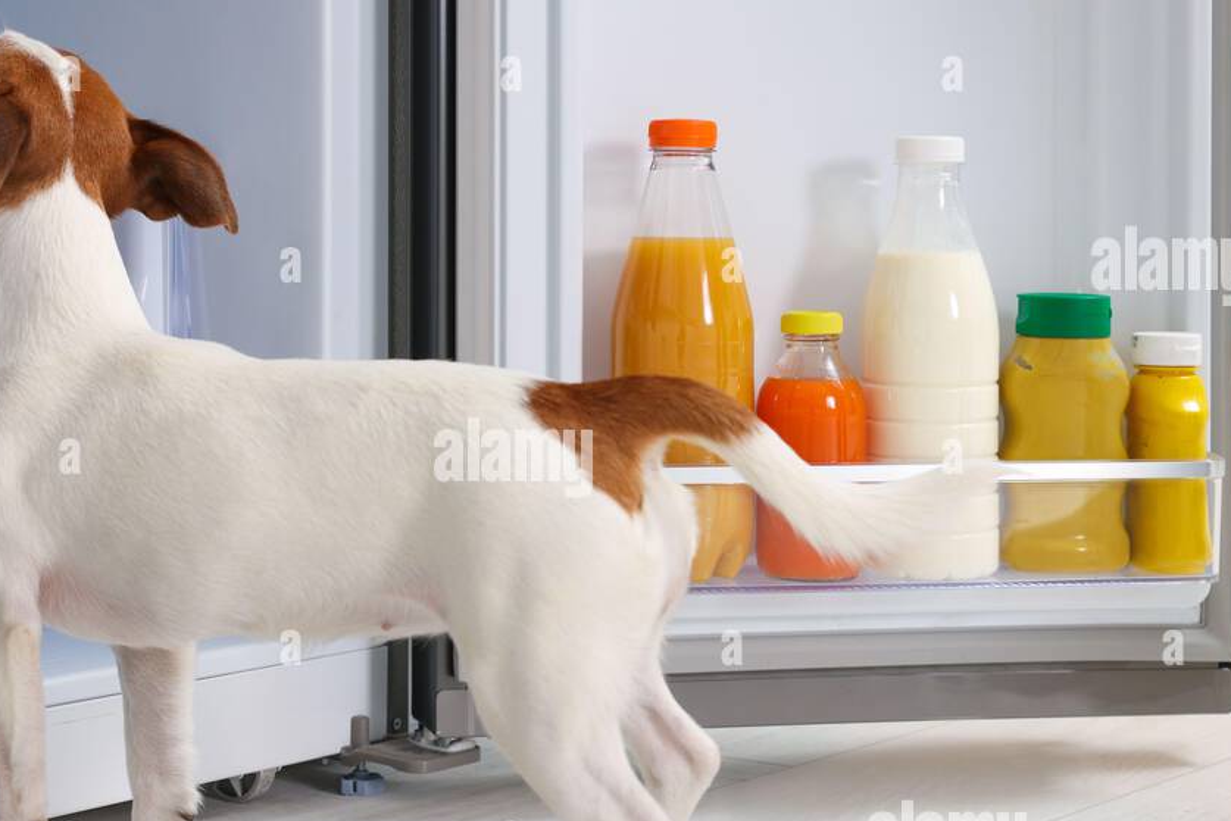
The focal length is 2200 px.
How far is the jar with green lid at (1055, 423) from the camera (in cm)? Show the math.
Opposite edges: (1064, 292), (1064, 575)
Real span: about 22.0 cm
Apparent span = 575 - 292 = 283 px
Depth = focal length * real span / apparent span = 2200 * 22.0 / 283 = 171.0 cm
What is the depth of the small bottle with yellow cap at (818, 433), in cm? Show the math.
Opposite edges: (811, 309), (811, 582)
Real span: about 20.7 cm
Apparent span = 582 - 309 = 273 px
Depth = focal length * real span / apparent span = 2200 * 20.7 / 273 = 166.8 cm
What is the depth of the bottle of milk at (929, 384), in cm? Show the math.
Opposite edges: (932, 136), (929, 580)
Real span: about 34.1 cm
Apparent span = sqrt((932 - 929)^2 + (580 - 136)^2) = 444 px
Depth = focal length * real span / apparent span = 2200 * 34.1 / 444 = 169.0 cm
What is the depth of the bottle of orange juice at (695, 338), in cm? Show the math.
Opposite edges: (695, 120), (695, 583)
Real span: about 34.4 cm
Apparent span = 583 - 120 = 463 px
Depth = focal length * real span / apparent span = 2200 * 34.4 / 463 = 163.5 cm
